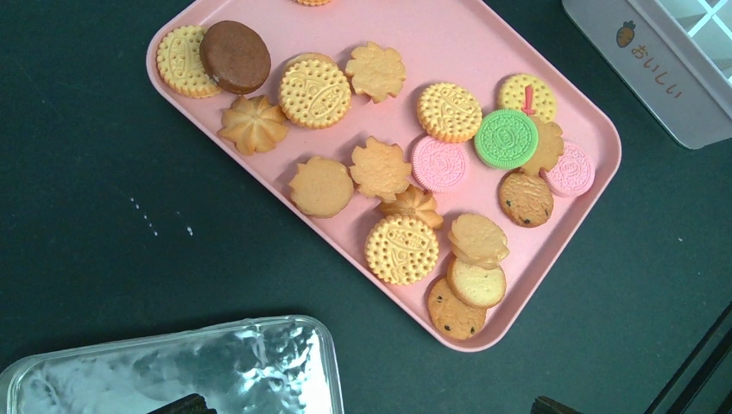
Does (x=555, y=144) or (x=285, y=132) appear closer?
(x=285, y=132)

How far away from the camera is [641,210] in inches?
11.83

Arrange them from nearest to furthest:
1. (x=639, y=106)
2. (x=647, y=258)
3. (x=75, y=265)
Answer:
1. (x=75, y=265)
2. (x=647, y=258)
3. (x=639, y=106)

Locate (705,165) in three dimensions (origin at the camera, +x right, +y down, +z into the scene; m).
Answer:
(0.289, -0.039, 0.319)

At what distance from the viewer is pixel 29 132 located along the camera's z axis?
233mm

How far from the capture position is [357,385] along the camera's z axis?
242mm

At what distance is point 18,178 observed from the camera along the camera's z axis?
0.23 metres

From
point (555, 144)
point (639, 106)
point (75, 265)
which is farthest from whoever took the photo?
point (639, 106)

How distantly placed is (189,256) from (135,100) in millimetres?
111

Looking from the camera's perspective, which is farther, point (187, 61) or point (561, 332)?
point (561, 332)

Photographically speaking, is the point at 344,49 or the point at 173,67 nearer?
the point at 173,67

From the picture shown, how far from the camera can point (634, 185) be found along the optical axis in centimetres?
30.3

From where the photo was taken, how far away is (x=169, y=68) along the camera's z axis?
0.24m

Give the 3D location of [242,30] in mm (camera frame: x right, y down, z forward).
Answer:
(-81, -115, 239)

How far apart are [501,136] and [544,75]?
74 mm

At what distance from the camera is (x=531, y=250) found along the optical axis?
0.28m

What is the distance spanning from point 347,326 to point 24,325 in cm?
18.9

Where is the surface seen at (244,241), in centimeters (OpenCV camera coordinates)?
(-8.1, 2.1, 24.5)

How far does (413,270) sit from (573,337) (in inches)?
5.36

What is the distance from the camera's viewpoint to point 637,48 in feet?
0.97

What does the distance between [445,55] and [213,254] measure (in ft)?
0.73

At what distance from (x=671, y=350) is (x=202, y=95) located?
0.39 metres

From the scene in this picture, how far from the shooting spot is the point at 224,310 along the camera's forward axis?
0.774ft
